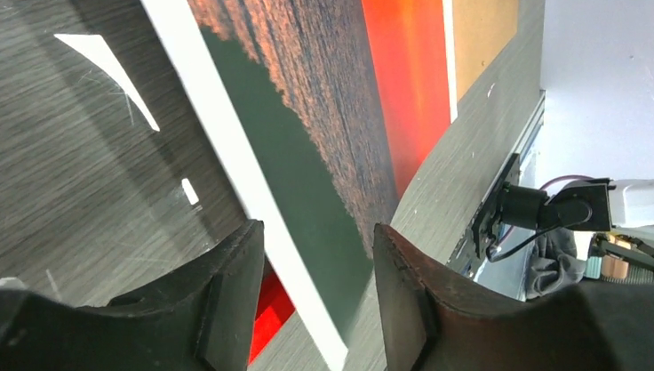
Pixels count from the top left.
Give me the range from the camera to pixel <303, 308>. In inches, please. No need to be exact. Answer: ~8 inches
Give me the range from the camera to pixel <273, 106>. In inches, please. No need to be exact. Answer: ~7 inches
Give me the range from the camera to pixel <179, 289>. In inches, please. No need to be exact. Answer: ~3 inches
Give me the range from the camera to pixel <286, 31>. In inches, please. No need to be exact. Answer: ~7 inches
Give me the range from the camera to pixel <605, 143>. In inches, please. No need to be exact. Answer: ~30 inches
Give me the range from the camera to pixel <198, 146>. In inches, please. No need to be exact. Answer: ~7 inches
